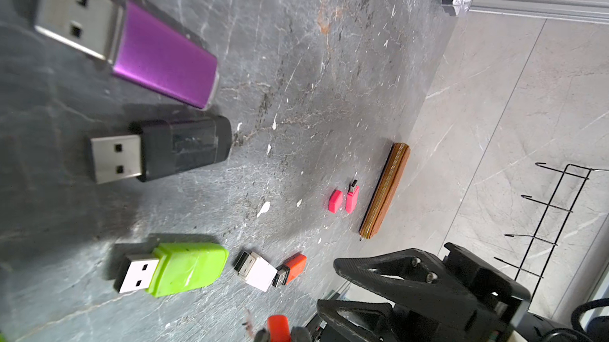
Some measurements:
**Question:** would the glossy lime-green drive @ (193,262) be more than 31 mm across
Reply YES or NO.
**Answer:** NO

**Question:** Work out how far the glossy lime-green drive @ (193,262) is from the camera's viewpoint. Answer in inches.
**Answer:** 4.4 in

